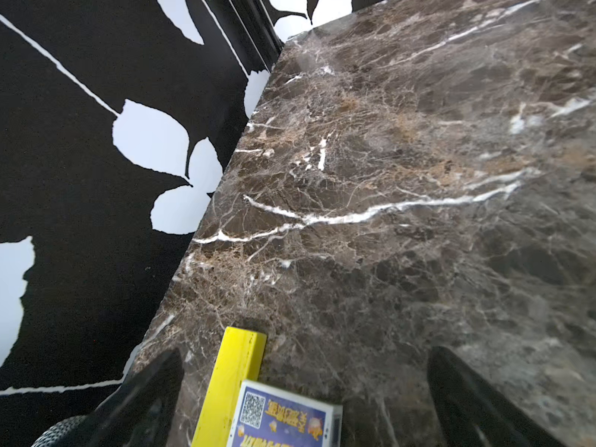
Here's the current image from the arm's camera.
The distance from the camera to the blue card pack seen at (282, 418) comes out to 0.14 m.
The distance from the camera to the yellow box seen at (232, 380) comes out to 0.17 m.
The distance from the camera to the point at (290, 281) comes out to 0.20 m.
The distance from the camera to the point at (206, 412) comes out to 0.16 m.
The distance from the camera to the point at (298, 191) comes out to 0.24 m.
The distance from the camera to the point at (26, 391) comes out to 0.22 m.
